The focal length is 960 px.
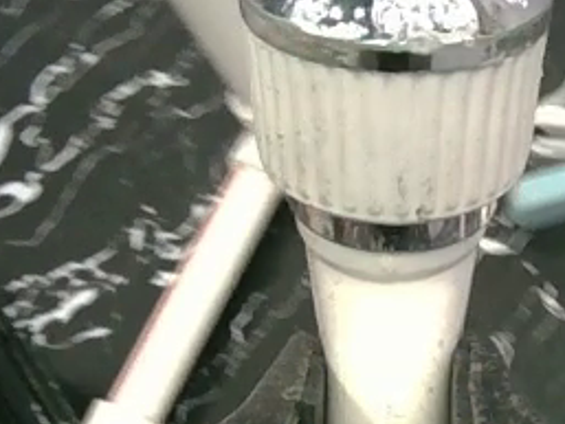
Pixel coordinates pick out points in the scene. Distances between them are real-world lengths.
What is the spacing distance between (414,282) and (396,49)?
3.2 centimetres

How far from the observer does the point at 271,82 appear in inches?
4.28

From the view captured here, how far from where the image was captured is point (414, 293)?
11.8cm

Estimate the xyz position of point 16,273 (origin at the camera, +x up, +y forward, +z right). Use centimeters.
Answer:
(-3.4, 53.9, -13.8)

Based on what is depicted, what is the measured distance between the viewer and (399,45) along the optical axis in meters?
0.098

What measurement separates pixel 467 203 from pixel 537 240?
333 mm

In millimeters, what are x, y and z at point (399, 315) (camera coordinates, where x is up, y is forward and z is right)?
(-13, 119, 15)

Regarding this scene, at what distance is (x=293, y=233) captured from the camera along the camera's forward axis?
1.583ft

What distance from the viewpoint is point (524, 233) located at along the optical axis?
0.433m

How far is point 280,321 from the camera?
18.16 inches

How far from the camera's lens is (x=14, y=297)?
0.530 m

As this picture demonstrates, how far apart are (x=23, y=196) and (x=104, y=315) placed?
10.2 centimetres

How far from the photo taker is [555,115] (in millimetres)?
428

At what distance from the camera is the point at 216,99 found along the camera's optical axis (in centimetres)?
54.4

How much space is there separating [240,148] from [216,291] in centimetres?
7.6

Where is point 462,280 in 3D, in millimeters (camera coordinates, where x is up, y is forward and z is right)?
(-9, 122, 24)
